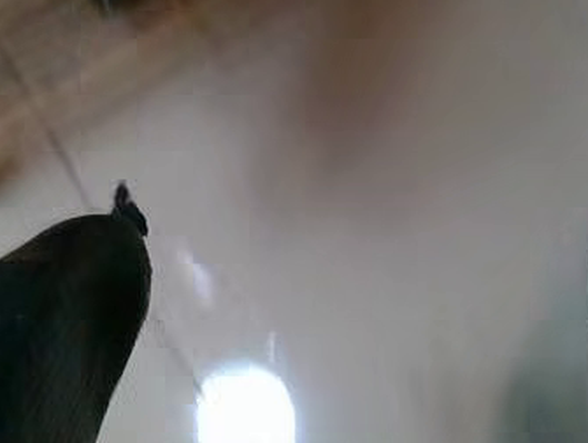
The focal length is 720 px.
depth to the surface at (455,183)	81 centimeters
distance camera to the surface at (151,57)	83 centimeters
camera depth of the surface at (278,370)	71 centimeters
lens-to-surface at (413,81) distance	84 centimeters
distance between the surface at (278,370) and the surface at (151,57)	39 centimeters
the surface at (20,60) z-depth	76 centimeters
distant one of the surface at (409,361), the surface at (299,39)	the surface at (299,39)
